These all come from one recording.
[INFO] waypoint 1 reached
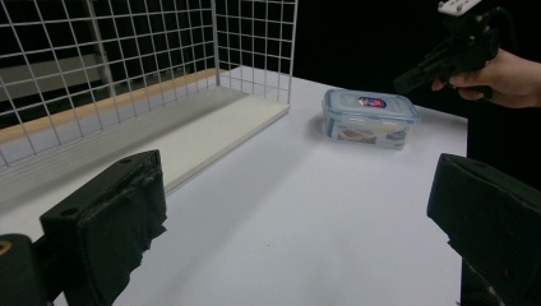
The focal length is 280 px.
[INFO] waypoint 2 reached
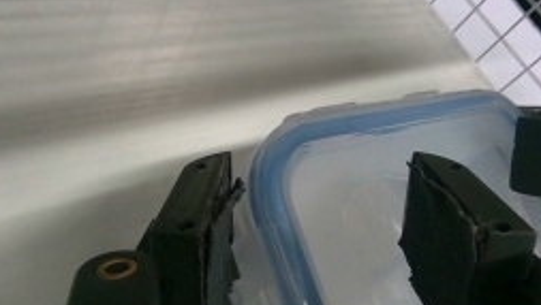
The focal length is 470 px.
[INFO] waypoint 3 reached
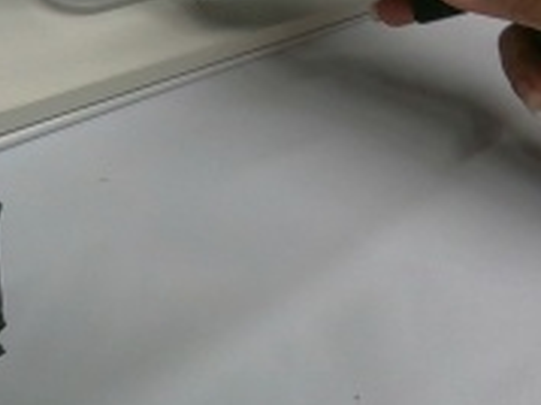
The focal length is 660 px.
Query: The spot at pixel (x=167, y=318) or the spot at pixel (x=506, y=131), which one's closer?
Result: The spot at pixel (x=167, y=318)
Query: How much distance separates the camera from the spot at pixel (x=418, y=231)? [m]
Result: 0.216 m
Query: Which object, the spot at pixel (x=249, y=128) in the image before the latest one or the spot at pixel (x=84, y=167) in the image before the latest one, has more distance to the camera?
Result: The spot at pixel (x=249, y=128) in the image before the latest one
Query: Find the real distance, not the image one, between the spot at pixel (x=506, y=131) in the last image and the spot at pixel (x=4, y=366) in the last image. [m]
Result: 0.208 m
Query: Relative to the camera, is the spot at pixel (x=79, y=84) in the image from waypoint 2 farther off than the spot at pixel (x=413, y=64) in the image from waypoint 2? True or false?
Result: False
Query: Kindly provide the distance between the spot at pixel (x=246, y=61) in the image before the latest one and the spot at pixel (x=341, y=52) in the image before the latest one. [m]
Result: 0.060 m
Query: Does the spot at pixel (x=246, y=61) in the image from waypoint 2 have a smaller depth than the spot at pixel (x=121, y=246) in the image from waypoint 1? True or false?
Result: False
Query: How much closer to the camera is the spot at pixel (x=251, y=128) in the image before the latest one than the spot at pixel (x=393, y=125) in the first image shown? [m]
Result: 0.182 m
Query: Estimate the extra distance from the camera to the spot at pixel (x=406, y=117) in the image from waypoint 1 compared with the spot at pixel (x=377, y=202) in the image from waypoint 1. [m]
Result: 0.069 m
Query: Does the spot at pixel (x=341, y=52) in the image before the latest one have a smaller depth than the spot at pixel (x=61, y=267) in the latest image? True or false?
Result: False
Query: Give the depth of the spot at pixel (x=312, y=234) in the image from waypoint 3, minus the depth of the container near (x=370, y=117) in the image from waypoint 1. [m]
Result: -0.163 m
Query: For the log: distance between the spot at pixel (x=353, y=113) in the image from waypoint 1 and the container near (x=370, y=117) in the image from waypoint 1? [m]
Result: 0.024 m
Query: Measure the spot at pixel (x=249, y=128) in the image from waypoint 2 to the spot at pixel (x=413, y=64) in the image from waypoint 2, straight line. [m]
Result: 0.129 m
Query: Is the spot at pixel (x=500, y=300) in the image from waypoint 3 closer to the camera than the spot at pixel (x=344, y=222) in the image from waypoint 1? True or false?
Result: True
